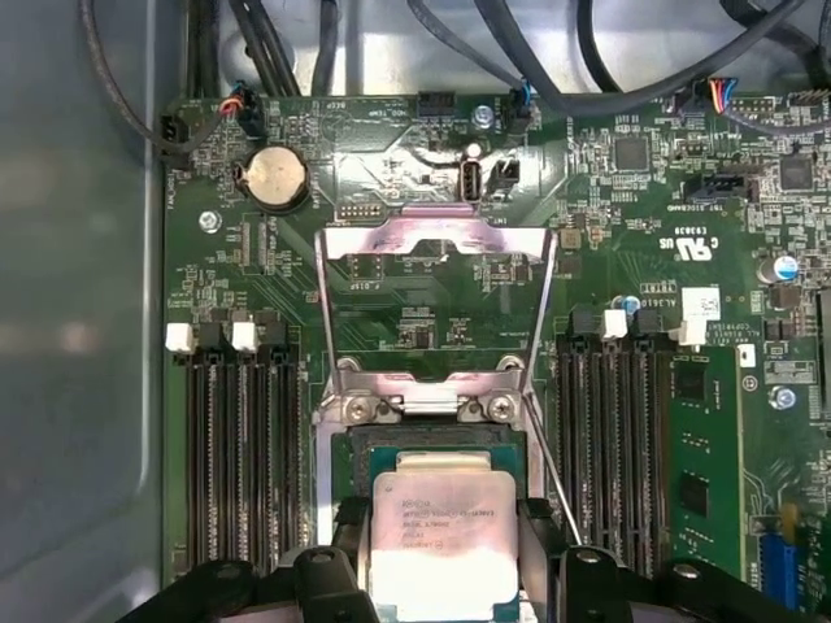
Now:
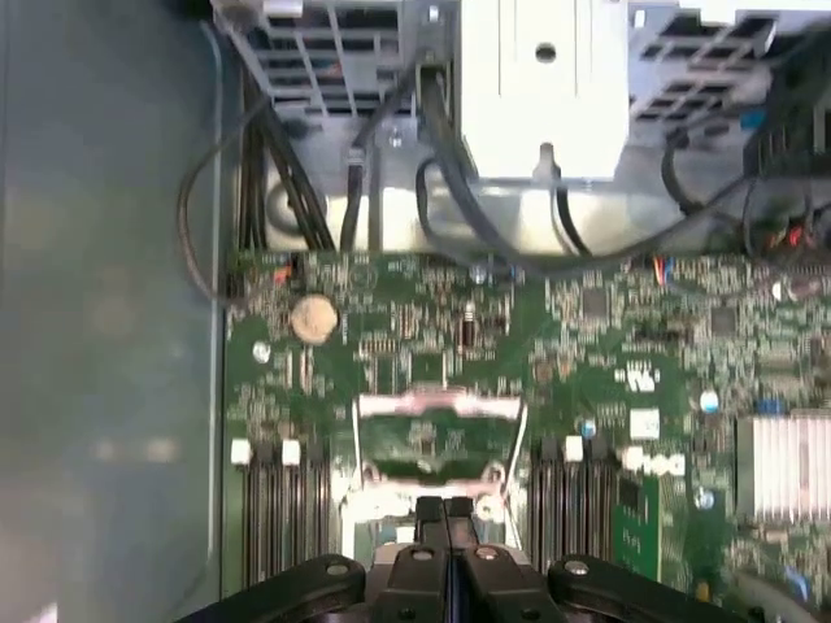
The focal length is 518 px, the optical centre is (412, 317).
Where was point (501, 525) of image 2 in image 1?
[522, 431]
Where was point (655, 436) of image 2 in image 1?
[715, 317]
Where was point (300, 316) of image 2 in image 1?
[257, 171]
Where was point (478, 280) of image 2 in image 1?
[483, 125]
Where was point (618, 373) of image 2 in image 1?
[665, 240]
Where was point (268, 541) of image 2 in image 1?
[220, 462]
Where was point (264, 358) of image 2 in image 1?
[212, 228]
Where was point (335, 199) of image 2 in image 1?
[305, 51]
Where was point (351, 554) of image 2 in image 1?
[327, 476]
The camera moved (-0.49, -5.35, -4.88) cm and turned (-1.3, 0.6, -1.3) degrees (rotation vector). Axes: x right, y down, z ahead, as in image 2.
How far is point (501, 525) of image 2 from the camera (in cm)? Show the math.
Match in image 1: (522, 431)
Lens distortion: small
Without the rotation = (522, 431) rotated by (1.3, -0.6, 1.3) degrees = (513, 421)
Shift in y = 421 - 525 = -104 px
Pixels from centre = 421 - 317 = 104 px
Depth = (focal length · move down - pixels from centre · move ahead) / shift = (518 · (-5.35) - 104 · (-4.88)) / (-104) = (-2771.3 - (-507.52)) / (-104) = -2263.78 / (-104) = 21.8 cm
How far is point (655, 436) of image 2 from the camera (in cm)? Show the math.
Match in image 1: (715, 317)
Lens distortion: small
Without the rotation = (715, 317) rotated by (1.3, -0.6, 1.3) degrees = (708, 312)
Shift in y = 312 - 436 = -124 px
Pixels from centre = 312 - 317 = -5 px
Depth = (focal length · move down - pixels from centre · move ahead) / shift = (518 · (-5.35) - (-5) · (-4.88)) / (-124) = (-2771.3 - 24.4) / (-124) = -2795.7 / (-124) = 22.5 cm
